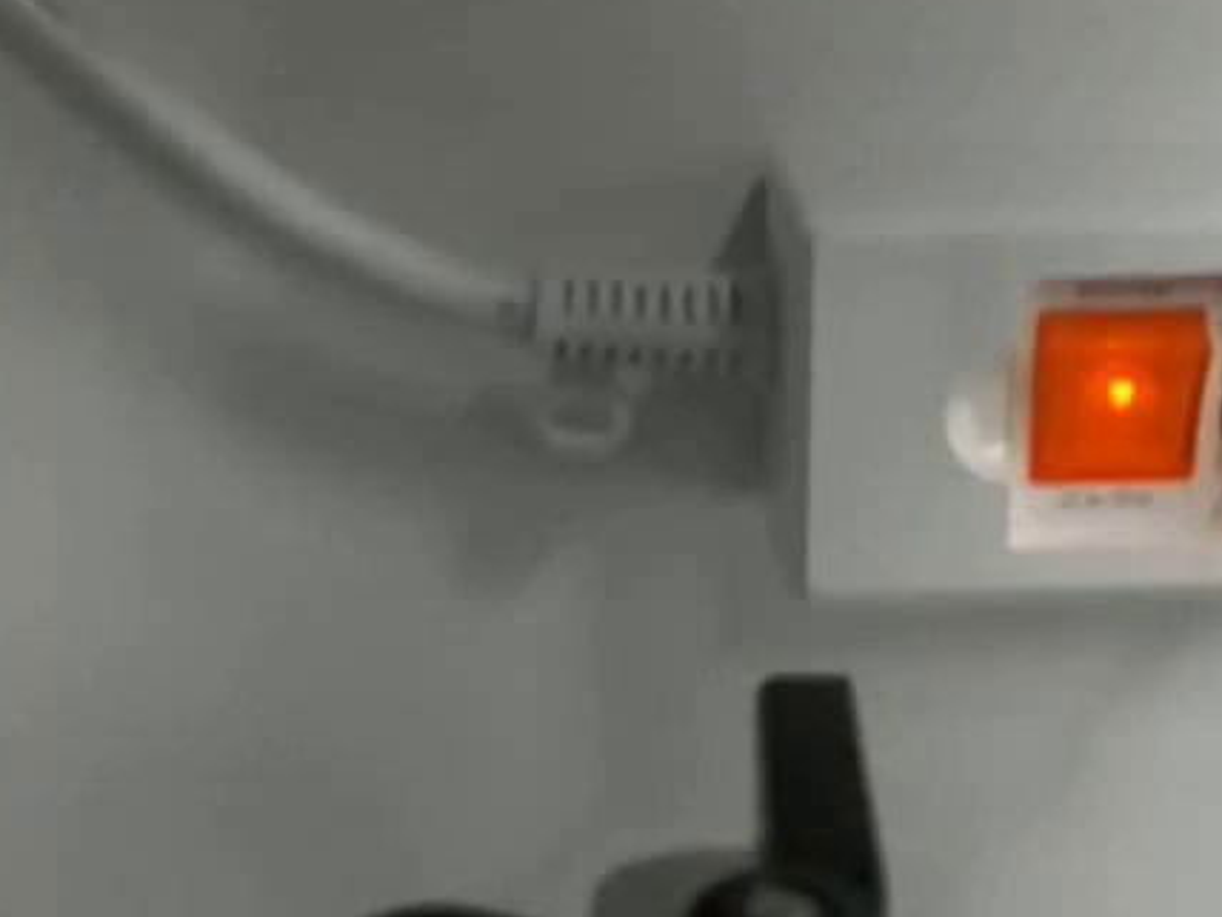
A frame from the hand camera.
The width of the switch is 22 millimetres.
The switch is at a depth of 257 millimetres.
